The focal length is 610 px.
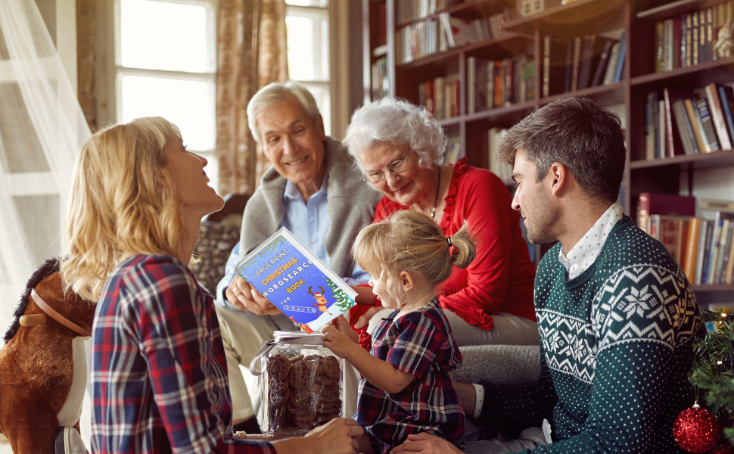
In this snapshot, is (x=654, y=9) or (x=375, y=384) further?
(x=654, y=9)

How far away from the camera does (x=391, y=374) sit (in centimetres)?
128

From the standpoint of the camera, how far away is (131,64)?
356 centimetres

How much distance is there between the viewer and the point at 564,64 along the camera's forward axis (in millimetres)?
2941

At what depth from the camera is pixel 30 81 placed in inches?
77.3

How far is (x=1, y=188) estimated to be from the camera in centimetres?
185

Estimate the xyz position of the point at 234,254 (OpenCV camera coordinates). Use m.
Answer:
(-0.53, 0.11, 2.45)

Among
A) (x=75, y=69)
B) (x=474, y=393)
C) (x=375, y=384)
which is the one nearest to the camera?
(x=375, y=384)

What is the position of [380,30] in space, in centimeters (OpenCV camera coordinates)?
(8, -126, 391)

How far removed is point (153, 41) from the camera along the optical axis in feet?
11.9

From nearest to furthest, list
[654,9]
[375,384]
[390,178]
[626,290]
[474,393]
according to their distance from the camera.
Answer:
1. [626,290]
2. [375,384]
3. [474,393]
4. [390,178]
5. [654,9]

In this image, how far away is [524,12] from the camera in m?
2.94

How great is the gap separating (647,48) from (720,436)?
203 centimetres

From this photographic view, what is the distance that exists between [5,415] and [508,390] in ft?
3.78

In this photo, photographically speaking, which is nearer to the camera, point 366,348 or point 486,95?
point 366,348

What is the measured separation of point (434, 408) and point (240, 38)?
286 cm

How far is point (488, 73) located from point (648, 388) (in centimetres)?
255

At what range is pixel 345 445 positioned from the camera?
112 cm

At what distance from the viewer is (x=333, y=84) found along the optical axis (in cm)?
409

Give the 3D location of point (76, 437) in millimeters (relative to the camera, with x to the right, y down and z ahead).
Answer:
(-635, 461, 1339)

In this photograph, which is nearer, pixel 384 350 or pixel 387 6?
pixel 384 350

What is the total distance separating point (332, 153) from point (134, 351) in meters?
1.54

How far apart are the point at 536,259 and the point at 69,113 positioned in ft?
7.21
